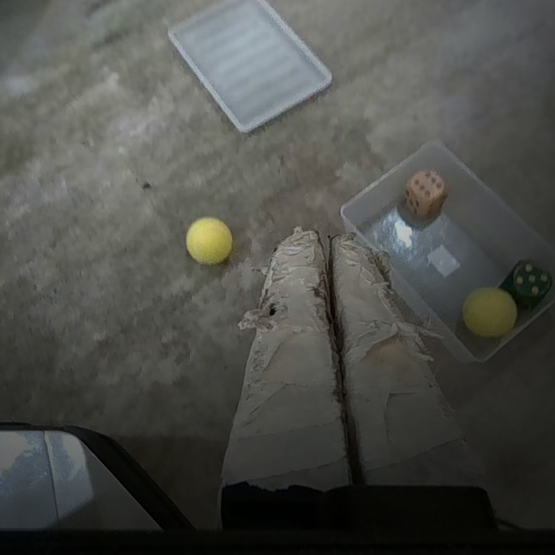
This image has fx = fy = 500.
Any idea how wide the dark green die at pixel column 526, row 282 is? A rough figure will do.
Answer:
I'd say 0.05 metres.
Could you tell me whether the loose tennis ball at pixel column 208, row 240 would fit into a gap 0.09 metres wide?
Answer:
Yes
